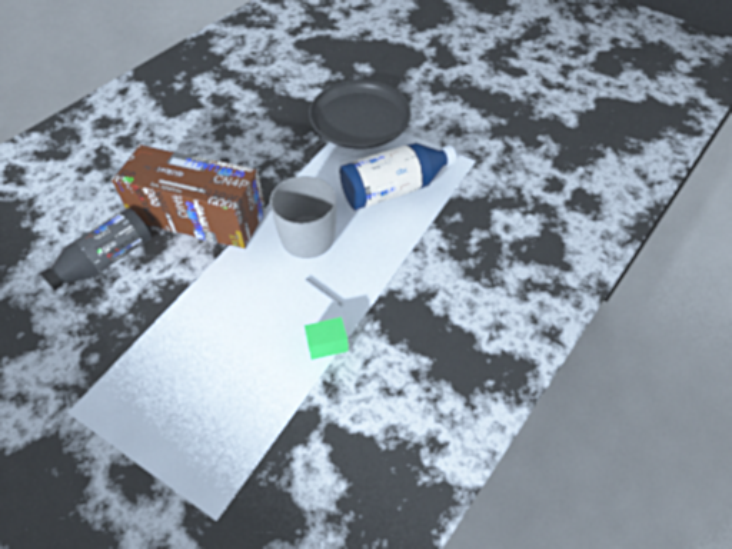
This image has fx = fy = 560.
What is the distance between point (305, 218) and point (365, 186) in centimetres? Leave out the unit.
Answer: 10.5
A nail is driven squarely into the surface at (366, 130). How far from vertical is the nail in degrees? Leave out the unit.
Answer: 0
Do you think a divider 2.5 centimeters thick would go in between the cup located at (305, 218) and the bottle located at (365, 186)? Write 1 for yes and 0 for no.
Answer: 1
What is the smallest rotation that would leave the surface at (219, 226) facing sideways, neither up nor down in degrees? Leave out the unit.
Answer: 0
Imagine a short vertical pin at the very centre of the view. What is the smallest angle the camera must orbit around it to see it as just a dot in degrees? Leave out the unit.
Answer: 36
